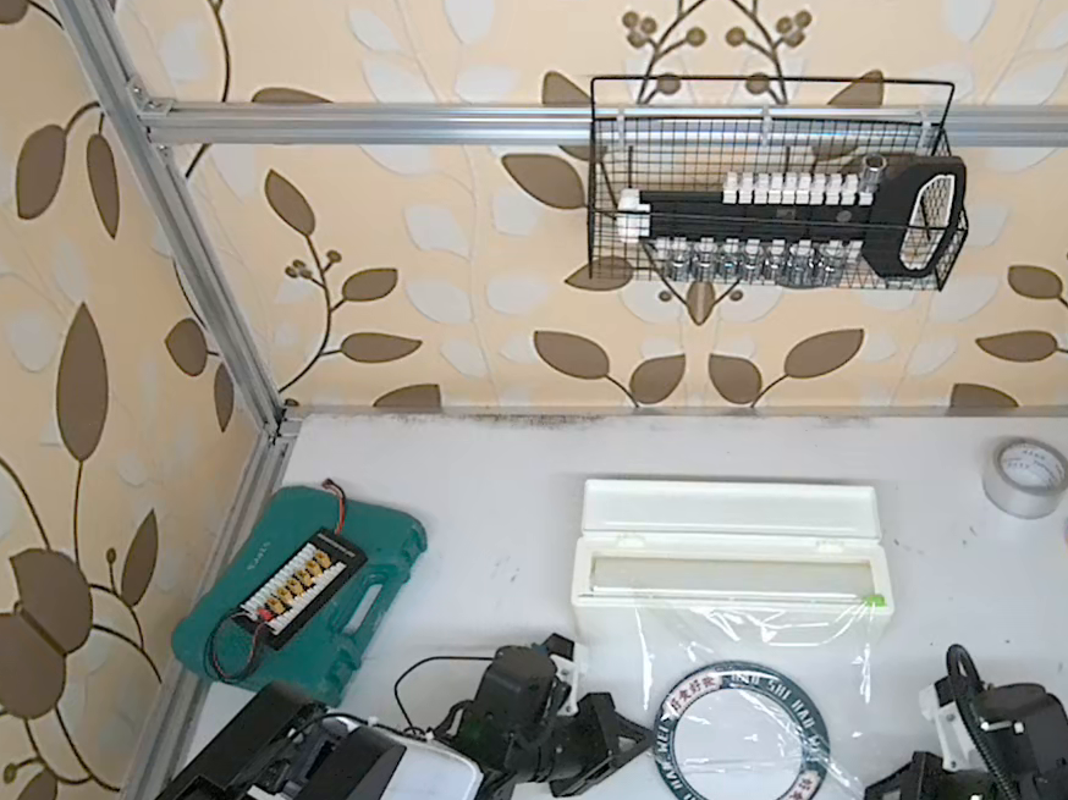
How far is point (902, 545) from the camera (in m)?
1.095
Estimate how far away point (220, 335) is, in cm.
114.4
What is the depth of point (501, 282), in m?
1.105
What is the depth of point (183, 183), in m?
1.006
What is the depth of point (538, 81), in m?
0.918
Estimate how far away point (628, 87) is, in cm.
92.2
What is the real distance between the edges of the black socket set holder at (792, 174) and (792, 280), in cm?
10.4
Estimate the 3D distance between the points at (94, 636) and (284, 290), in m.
0.466
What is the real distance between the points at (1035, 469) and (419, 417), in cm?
81.5
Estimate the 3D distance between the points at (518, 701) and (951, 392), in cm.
79.2
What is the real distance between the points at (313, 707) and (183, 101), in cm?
72.5
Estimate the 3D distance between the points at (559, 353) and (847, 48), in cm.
50.2
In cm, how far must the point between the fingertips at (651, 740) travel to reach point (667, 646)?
9.6
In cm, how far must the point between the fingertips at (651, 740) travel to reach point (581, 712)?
10.5
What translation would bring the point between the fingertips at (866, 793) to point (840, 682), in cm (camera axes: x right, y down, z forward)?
-0.7, -8.9, 8.3
